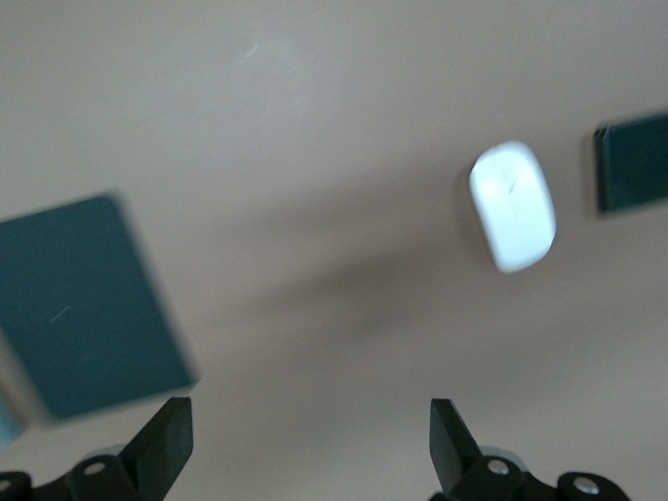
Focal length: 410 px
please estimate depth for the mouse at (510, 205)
14.4 in

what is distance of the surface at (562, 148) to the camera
14.4 in

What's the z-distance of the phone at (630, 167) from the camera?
14.5 in

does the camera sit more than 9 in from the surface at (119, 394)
Yes

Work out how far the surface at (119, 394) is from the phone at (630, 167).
21.3 in

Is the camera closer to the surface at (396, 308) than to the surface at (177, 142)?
No

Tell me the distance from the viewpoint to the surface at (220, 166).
13.8 in

